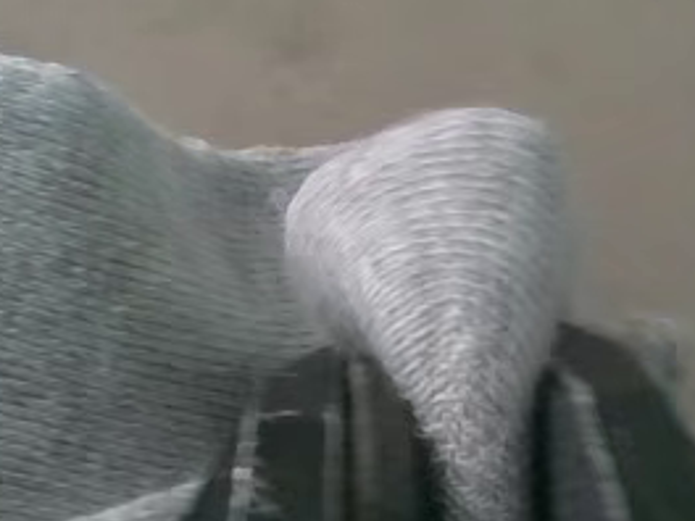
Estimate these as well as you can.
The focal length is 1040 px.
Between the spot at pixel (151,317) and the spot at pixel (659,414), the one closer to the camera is the spot at pixel (659,414).
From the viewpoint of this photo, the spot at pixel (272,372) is 9.1 cm away.
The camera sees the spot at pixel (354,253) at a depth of 9.3 cm.
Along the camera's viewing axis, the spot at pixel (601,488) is 6.4 cm out.
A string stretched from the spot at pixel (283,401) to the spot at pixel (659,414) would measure 2.8 cm.
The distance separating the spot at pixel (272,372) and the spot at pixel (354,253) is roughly 1.3 cm.
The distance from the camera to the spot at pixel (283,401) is 7.9 cm.
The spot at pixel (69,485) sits 8.4 cm from the camera.
